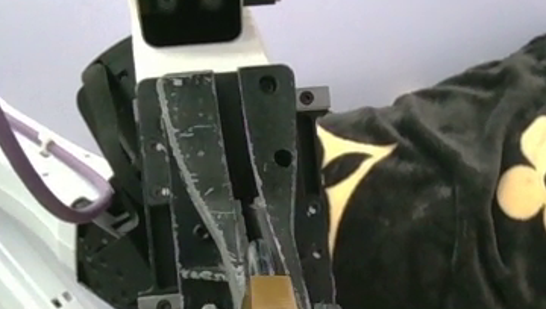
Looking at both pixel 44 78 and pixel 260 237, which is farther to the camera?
pixel 44 78

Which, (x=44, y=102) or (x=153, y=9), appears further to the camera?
(x=44, y=102)

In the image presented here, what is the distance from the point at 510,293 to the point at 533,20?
362 millimetres

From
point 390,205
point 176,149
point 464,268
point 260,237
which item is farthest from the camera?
point 390,205

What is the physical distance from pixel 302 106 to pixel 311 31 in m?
0.494

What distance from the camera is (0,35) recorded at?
0.732 metres

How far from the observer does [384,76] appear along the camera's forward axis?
0.765m

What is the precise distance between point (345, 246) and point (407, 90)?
0.264m

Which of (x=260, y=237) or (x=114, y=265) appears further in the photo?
(x=114, y=265)

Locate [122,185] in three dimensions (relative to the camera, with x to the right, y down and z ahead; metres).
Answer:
(-0.083, 0.018, 0.368)

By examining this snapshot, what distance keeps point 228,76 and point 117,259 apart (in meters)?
0.155

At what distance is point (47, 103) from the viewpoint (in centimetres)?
74.9

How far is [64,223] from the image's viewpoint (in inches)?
15.71

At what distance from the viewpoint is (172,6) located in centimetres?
26.6

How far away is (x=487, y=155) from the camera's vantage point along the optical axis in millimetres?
569

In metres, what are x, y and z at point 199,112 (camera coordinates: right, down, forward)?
(-0.027, -0.015, 0.245)

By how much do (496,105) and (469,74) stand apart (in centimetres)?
7.4

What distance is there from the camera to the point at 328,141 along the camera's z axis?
64.0cm

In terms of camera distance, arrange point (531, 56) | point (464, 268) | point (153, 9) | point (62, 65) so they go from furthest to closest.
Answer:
point (62, 65) > point (531, 56) > point (464, 268) > point (153, 9)

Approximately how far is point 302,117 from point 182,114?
0.057 meters

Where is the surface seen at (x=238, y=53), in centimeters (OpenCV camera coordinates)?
(-1.4, -4.1, 27.6)

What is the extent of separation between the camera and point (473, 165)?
55.8 centimetres

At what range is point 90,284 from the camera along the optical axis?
387mm
